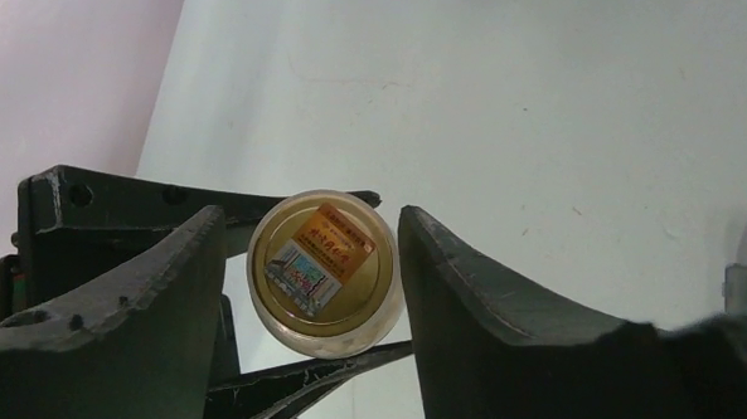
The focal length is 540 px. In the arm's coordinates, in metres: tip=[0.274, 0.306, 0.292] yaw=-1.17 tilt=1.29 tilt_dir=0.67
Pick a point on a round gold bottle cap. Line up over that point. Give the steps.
Round gold bottle cap: pixel (323, 252)
Spot straight below the gripper: (604, 279)
Offset right in the image ~ -0.009 m
Offset up in the image ~ -0.007 m (measured in the arm's xy plane; from this camera angle, the point appears above the landing spot)
Image right, in the arm's axes = (cos(yaw), sin(yaw)) = (cos(-1.17), sin(-1.17)) = (0.390, -0.921)
Image up, in the arm's axes = (-sin(yaw), cos(yaw)) = (0.921, 0.390)
Move = offset right * image right + offset up * image up = -0.009 * (0.390, -0.921) + (-0.007) * (0.921, 0.390) = (-0.010, 0.006) m
Target = tip + move = (0.274, 0.306) + (-0.010, 0.006) = (0.264, 0.312) m
Length of the move = sqrt((-0.010)**2 + 0.006**2) = 0.012 m
Lined up already (within 0.02 m)? 0.012 < 0.02, so yes
